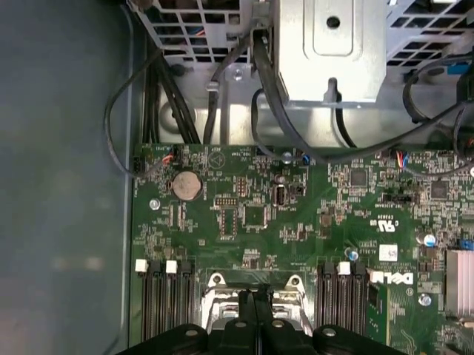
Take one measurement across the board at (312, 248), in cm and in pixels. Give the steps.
Actual size ≈ 22.8 cm
Endpoints: (131, 243), (445, 253)
Apparent size = √((445 - 131)² + (253 - 243)²) = 314 px
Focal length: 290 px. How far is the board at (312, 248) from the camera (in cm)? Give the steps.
Distance from the camera = focal length × actual size / apparent size = 290 × 22.8 / 314 = 21.1 cm
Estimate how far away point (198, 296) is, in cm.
21.0
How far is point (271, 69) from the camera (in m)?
0.142
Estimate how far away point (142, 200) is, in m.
0.214
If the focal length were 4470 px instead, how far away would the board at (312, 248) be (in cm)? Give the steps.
Distance from the camera = focal length × actual size / apparent size = 4470 × 22.8 / 314 = 324.6 cm
